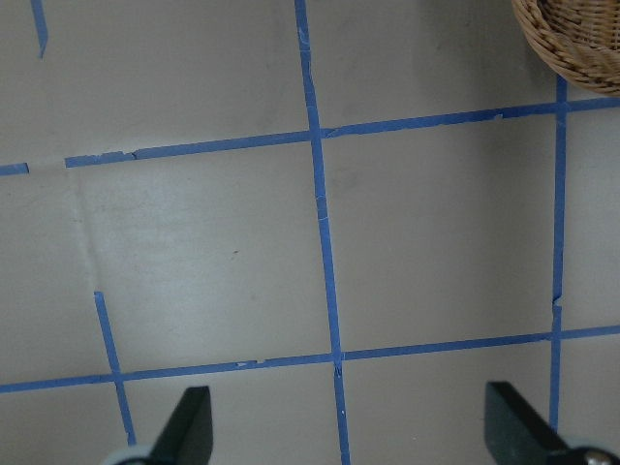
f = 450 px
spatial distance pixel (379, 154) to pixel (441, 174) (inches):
2.5
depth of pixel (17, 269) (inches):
18.6
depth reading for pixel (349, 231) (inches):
18.1
